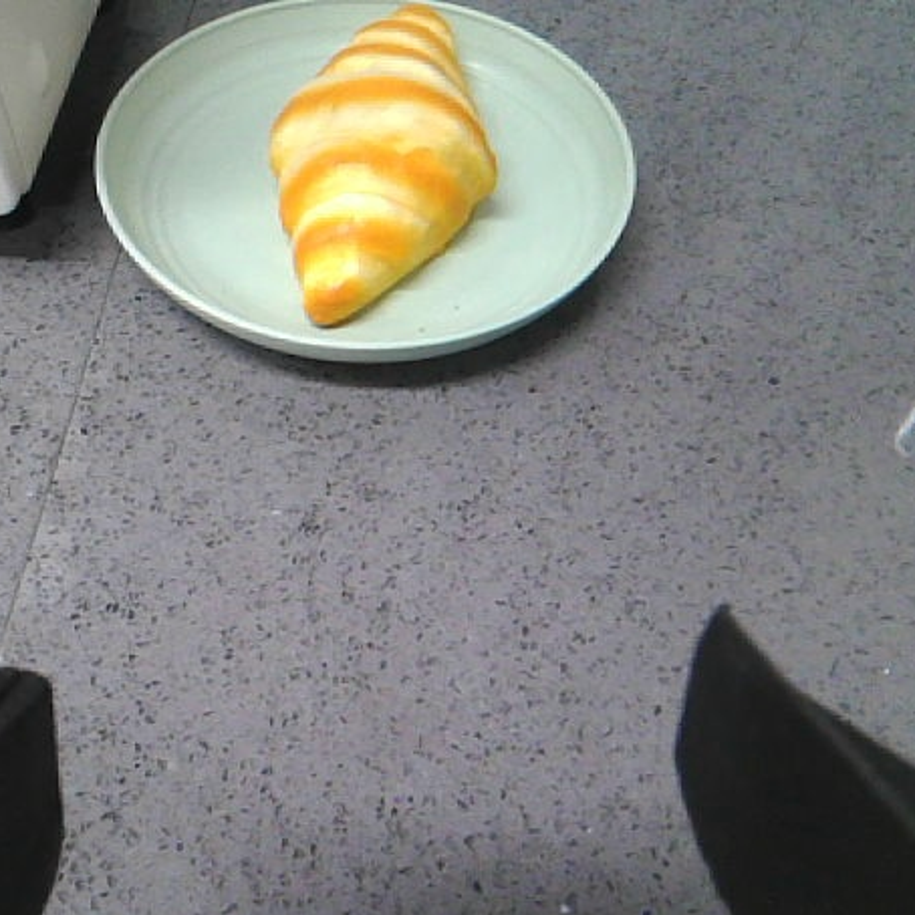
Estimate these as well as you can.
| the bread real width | 7.5 cm |
